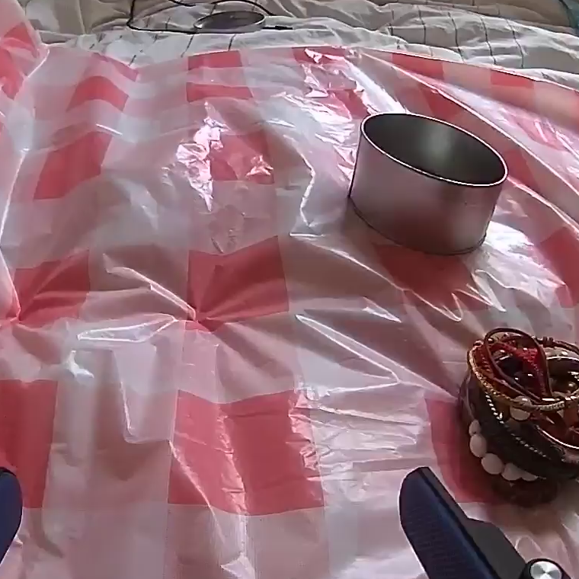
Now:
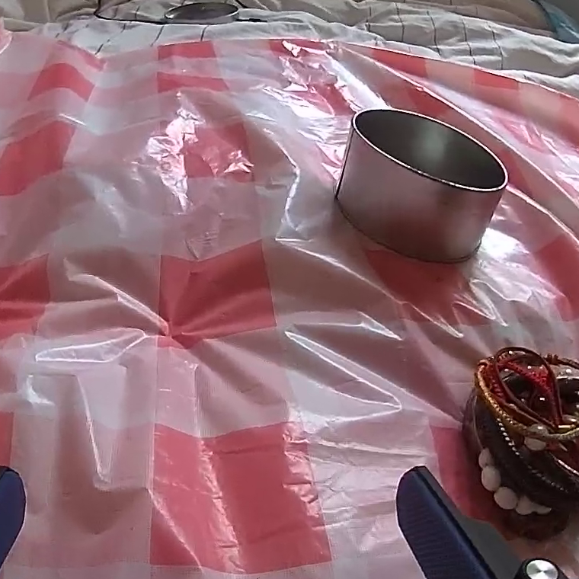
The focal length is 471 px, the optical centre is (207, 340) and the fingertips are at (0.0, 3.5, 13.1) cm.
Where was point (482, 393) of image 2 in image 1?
[471, 369]
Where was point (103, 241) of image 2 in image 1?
[138, 238]
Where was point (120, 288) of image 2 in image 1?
[153, 279]
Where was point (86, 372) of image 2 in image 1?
[121, 349]
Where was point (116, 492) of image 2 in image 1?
[142, 444]
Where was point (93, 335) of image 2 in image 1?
[128, 319]
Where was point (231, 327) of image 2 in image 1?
[250, 312]
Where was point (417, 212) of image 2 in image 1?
[422, 208]
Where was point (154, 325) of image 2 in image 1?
[182, 311]
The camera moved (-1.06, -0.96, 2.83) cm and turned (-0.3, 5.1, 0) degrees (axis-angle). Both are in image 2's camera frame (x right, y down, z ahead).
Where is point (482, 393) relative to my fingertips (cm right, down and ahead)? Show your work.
Same point in image 1: (471, 369)
Lens distortion: significant, but it mostly cancels in the depth
Corrected for the turn = (471, 369) rotated by (0.3, -5.1, 0) degrees = (418, 365)
Parallax in x = 418 − 482 = -64 px
Pixels from centre = 418 − 207 = 211 px
Depth = (focal length × move right − pixels from centre × move ahead) ÷ parallax = (471 × (-1.06) − 211 × 2.83) ÷ (-64) = (-499.26 − 597.13) ÷ (-64) = -1096.39 ÷ (-64) = 17.1 cm
Right of the camera ≈ 11.4 cm
Down from the camera ≈ 2.2 cm
From the fingertips = (right, down, depth) − fingertips = (11.4, 2.2, 17.1) − (0.0, 3.5, 13.1) = (11.4, -1.3, 4.0) cm
Is that point where the fingertips would close? no
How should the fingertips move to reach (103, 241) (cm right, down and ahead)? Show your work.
Same point in image 1: (138, 238)
Lens distortion: small
Corrected for the turn = (138, 238) rotated by (0.3, -5.1, 0) degrees = (94, 234)
Parallax in x = 94 − 103 = -9 px, too small to triangulate
Estimated depth ≈ 23.0 cm
Right of the camera ≈ -5.2 cm
Down from the camera ≈ -5.0 cm
From the fingertips = (right, down, depth) − fingertips = (-5.2, -5.0, 23.0) − (0.0, 3.5, 13.1) = (-5.2, -8.5, 9.9) cm
Is that point where the fingertips would close? no
